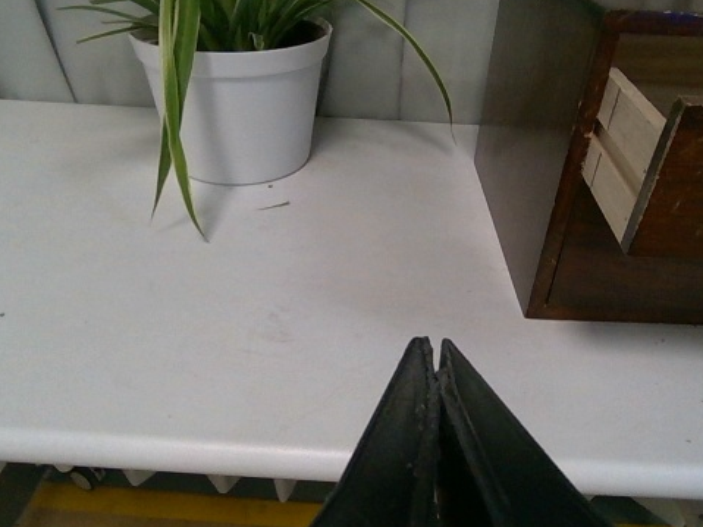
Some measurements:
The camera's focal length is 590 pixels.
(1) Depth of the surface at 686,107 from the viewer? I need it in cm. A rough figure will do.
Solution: Around 22cm.
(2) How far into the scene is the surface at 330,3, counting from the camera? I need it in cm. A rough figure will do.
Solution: It's roughly 58cm from the lens.
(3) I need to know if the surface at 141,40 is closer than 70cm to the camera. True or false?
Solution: true
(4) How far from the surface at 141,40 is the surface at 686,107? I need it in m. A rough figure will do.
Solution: It comes to 0.43m.
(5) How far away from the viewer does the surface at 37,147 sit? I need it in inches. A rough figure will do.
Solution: Around 24in.
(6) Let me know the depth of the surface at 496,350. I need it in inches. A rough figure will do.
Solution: I'd say 15in.
